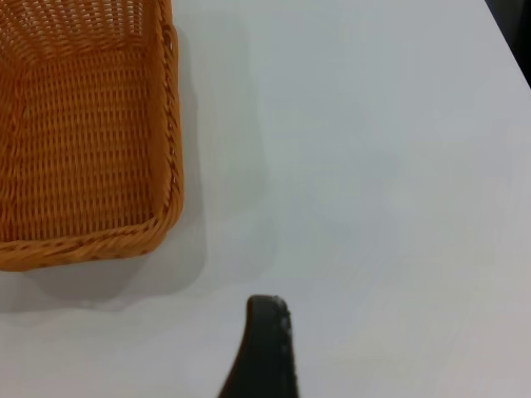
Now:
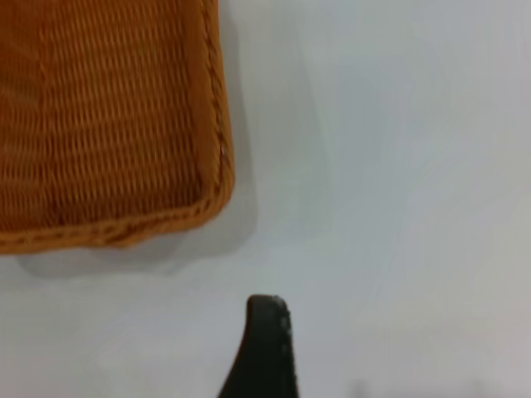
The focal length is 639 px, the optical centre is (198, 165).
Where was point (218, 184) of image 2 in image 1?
[167, 206]
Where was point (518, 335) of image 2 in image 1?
[447, 370]
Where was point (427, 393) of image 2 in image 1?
out of view
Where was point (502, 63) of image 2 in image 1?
[429, 131]
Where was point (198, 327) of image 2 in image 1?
[141, 359]
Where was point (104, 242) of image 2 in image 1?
[55, 255]
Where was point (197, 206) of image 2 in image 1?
[146, 224]
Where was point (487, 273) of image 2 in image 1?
[417, 312]
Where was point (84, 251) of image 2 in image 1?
[35, 284]
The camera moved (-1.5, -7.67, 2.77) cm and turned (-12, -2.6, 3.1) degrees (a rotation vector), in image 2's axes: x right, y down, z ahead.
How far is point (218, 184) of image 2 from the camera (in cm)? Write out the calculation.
In image 1: (167, 206)
Lens distortion: small
With the camera's turn undone = (167, 206) rotated by (12, 2.6, -3.1) degrees = (195, 72)
Shift in y = 72 − 184 = -112 px
Pixels from centre = 72 − 165 = -93 px
Depth = (focal length × move down − pixels from centre × move ahead) / shift = (639 × (-7.67) − (-93) × 2.77) / (-112) = (-4901.13 − (-257.61)) / (-112) = -4643.52 / (-112) = 41.5 cm
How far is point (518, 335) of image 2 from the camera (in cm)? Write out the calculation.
In image 1: (447, 370)
Lens distortion: small
With the camera's turn undone = (447, 370) rotated by (12, 2.6, -3.1) degrees = (477, 218)
Shift in y = 218 − 335 = -117 px
Pixels from centre = 218 − 165 = 53 px
Depth = (focal length × move down − pixels from centre × move ahead) / shift = (639 × (-7.67) − 53 × 2.77) / (-117) = (-4901.13 − 146.81) / (-117) = -5047.94 / (-117) = 43.1 cm
